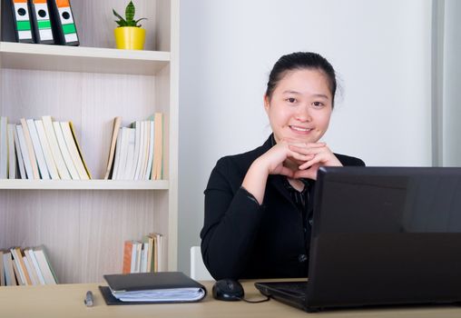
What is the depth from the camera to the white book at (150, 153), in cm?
276.9
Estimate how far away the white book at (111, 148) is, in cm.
277.7
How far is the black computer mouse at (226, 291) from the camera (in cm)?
138.4
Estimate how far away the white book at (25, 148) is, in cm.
265.2
